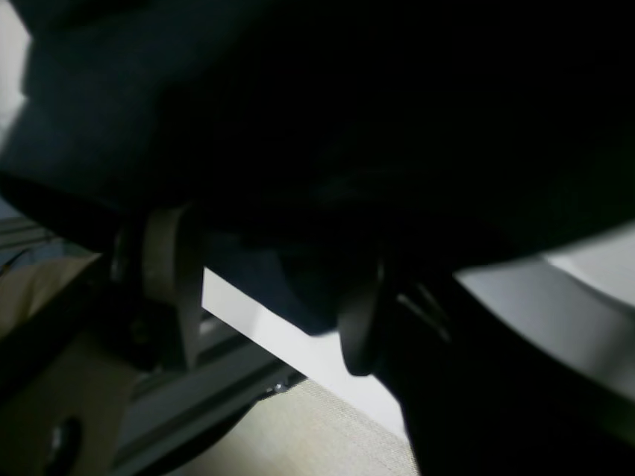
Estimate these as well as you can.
Pixel (584,347) appears at a camera distance of 4 inches.
Of pixel (345,450) and pixel (362,396), the more distant from the viewpoint is pixel (345,450).
The vector from pixel (584,347) to pixel (345,450) has a length of 48 inches.
From pixel (345,442) to pixel (362,396) it is 45 inches.
Looking through the camera, pixel (345,442) is about 46 inches away.
